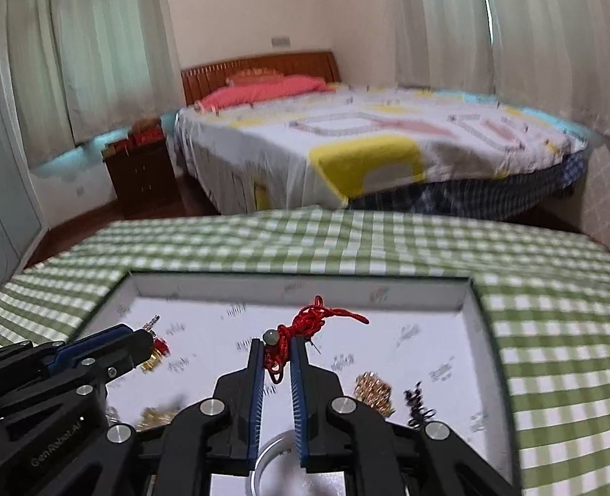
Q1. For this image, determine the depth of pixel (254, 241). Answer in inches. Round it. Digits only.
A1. 15

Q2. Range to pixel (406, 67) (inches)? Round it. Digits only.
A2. 67

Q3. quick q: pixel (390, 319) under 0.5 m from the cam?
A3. Yes.

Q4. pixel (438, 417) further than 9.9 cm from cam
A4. Yes.

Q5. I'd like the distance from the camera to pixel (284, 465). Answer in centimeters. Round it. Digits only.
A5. 14

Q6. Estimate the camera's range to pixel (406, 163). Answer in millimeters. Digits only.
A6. 498

